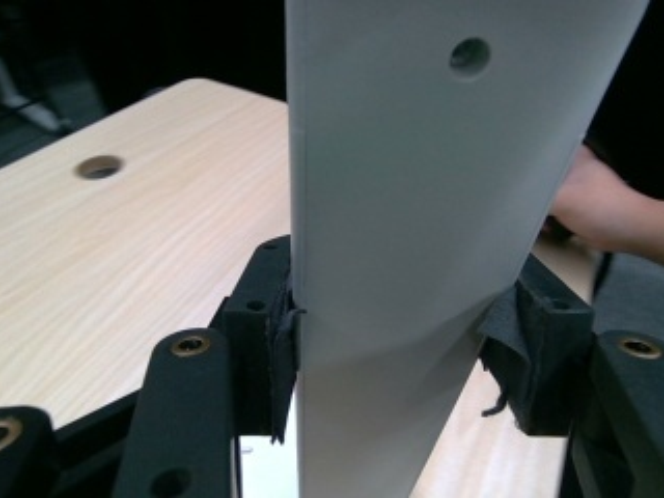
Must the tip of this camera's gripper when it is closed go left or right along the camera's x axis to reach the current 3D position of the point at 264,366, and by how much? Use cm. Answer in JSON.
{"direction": "left", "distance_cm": 2.5}

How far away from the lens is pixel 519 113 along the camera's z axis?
0.063 metres

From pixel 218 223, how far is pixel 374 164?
1.305ft

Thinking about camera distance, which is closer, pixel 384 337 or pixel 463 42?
pixel 463 42

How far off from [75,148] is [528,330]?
584mm

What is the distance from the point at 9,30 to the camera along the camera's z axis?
134.8 centimetres

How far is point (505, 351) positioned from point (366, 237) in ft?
0.116

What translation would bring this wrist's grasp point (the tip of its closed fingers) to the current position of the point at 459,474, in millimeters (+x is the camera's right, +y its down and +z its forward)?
(67, 136, 169)

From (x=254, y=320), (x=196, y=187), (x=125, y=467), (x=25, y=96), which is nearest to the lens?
(x=125, y=467)

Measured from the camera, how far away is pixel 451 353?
0.309 feet

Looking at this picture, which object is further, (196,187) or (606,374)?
(196,187)

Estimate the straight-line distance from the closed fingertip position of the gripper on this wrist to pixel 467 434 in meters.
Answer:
0.236

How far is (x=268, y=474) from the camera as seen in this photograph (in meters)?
0.280

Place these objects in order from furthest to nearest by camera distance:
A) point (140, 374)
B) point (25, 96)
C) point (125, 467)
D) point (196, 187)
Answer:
point (25, 96) → point (196, 187) → point (140, 374) → point (125, 467)

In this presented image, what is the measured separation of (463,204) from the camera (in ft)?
0.239

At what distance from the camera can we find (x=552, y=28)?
5.6 centimetres

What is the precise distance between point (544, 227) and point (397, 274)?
43.5cm

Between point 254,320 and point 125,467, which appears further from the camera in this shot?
point 254,320

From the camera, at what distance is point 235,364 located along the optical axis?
0.243 ft

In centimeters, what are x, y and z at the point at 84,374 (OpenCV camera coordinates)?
(-17.5, 8.9, 32.5)

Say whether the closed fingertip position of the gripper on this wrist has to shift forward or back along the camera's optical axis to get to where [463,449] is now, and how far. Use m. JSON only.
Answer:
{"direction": "forward", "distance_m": 0.180}

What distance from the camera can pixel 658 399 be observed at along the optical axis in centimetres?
5.6

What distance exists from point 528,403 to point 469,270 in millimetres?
25

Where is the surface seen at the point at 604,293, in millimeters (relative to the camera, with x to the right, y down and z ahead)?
(806, 132, 1290)

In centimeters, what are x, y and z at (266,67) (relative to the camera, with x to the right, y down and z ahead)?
(-19.0, -53.2, 132.5)

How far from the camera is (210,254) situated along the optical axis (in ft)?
1.373

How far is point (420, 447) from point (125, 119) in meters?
0.593
